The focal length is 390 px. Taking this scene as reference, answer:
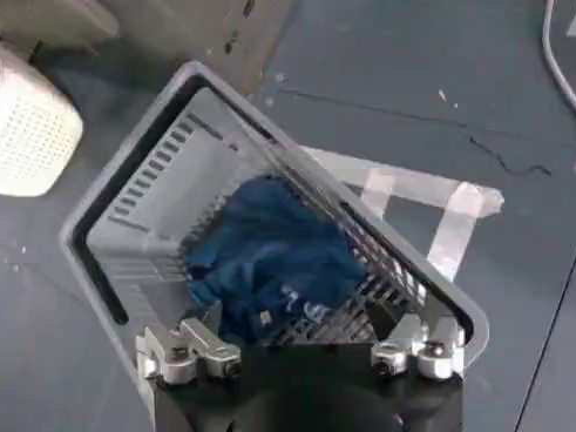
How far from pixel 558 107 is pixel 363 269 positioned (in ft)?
1.06

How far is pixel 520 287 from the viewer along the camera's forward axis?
1.560ft

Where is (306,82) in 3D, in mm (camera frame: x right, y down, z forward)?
(32, -227, 663)

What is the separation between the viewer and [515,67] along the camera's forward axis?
531 mm

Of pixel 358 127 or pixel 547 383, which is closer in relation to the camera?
pixel 547 383

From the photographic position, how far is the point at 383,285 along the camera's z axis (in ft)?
1.70

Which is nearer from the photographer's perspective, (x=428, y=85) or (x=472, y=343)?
(x=472, y=343)

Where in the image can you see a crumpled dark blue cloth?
(273, 264)

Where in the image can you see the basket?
[114, 222]

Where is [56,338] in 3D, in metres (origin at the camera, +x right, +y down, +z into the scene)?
(-0.462, 0.245, 0.757)

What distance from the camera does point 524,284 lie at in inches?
18.68

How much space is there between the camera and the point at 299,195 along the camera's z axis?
0.57 meters

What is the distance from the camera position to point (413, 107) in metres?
0.58

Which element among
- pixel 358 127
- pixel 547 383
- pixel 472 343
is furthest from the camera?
pixel 358 127

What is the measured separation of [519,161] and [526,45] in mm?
166

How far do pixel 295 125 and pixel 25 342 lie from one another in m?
0.71

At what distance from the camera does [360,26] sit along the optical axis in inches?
25.33

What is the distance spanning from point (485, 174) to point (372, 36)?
0.944 ft

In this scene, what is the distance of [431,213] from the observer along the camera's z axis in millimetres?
537
